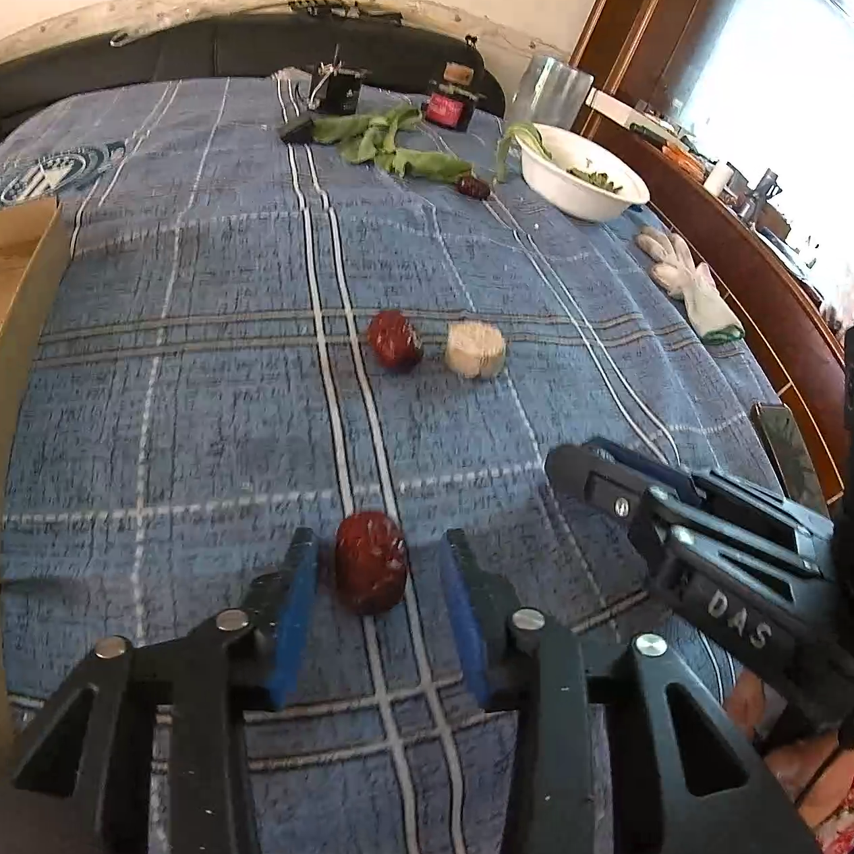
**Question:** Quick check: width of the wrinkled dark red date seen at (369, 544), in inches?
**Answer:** approximately 0.8 inches

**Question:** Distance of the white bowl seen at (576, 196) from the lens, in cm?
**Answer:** approximately 30.1 centimeters

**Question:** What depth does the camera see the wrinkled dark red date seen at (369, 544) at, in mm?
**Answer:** approximately 117 millimeters

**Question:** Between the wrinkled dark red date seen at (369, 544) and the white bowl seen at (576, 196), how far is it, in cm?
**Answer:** approximately 35.5 centimeters

